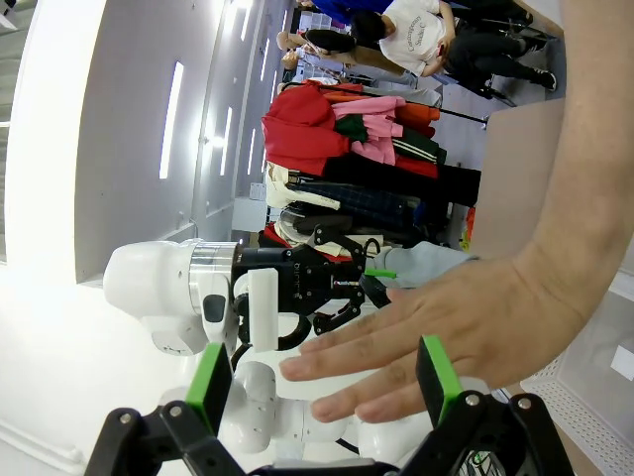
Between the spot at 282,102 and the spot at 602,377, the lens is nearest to the spot at 602,377.
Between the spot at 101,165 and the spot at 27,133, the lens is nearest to the spot at 27,133.
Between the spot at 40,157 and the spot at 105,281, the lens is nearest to the spot at 105,281.
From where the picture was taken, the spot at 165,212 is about 3.22 metres away.
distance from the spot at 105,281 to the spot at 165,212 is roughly 3.10 metres
